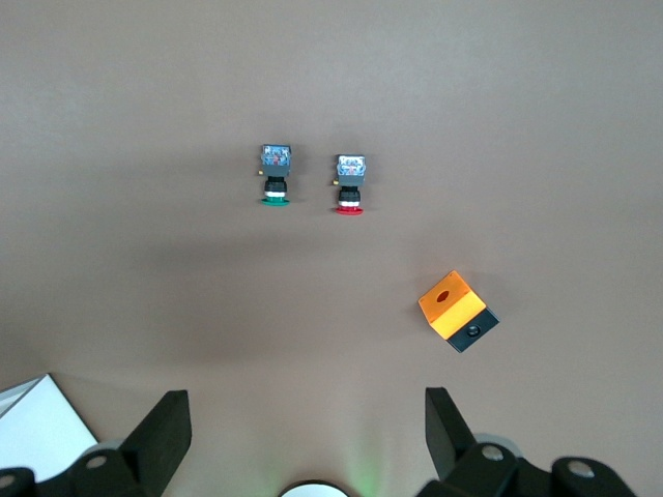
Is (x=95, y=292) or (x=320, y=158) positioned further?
(x=95, y=292)

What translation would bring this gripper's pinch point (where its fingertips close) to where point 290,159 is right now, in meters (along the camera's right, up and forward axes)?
(-0.045, 0.176, 0.352)

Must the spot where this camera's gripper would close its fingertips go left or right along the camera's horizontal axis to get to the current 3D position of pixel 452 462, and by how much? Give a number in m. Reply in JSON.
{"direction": "right", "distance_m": 0.045}

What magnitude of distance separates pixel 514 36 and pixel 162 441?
1.832ft

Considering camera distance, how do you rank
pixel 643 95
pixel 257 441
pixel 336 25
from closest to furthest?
pixel 336 25, pixel 643 95, pixel 257 441

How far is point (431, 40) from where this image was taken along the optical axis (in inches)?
19.22

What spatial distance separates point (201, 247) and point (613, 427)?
748 mm

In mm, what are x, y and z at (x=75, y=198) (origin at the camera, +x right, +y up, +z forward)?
(-353, 71, 542)

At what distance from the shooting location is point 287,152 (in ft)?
1.652

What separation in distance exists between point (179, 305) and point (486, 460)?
1.852 ft

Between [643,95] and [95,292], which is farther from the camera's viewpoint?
[95,292]

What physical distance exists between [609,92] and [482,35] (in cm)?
18.5

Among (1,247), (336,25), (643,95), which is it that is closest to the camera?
(336,25)

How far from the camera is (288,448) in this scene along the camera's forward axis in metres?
0.689

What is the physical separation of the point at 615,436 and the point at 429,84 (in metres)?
0.677

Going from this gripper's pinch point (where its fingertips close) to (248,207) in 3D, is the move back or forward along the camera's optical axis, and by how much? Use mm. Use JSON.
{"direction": "forward", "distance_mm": 388}

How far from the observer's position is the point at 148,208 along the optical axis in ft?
1.801

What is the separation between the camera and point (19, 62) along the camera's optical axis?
1.599ft

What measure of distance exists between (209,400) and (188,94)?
46.7 cm

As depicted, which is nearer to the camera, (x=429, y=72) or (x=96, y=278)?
(x=429, y=72)

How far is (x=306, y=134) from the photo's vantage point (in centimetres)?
52.3

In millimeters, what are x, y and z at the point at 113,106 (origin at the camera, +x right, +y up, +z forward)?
(-281, 184, 506)

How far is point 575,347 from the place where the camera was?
2.077 ft

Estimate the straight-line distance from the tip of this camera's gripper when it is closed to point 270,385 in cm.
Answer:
51.5

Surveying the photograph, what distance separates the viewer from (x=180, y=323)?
606 mm

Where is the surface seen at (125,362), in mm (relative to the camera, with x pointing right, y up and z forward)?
(-327, -177, 626)

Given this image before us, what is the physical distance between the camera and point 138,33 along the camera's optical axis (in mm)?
480
